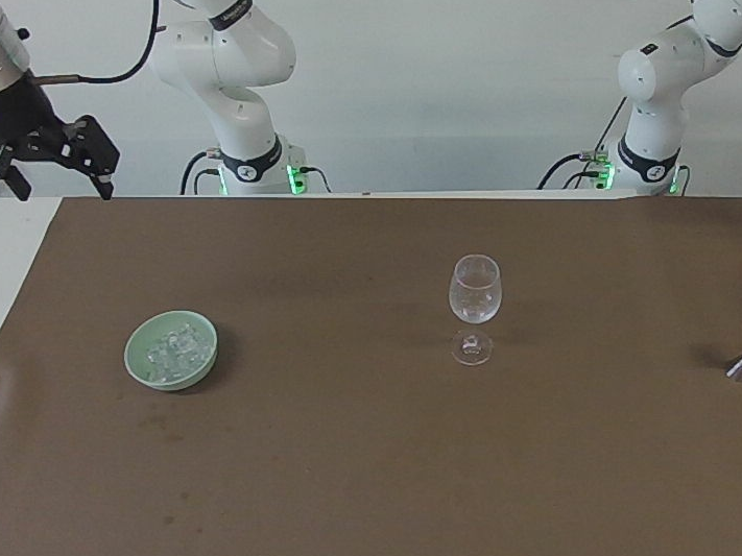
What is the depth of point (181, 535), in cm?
86.1
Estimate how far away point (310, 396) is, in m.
0.989
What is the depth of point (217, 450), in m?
0.935
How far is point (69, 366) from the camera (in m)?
1.011
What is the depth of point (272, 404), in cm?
98.0
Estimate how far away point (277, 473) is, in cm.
91.8
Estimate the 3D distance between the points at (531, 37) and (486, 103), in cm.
22.7
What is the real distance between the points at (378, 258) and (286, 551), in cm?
52.7
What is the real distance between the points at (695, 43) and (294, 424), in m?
0.923
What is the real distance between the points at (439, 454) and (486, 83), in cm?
118.2
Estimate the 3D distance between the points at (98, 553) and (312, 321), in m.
0.446
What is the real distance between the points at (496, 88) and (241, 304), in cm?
103.5
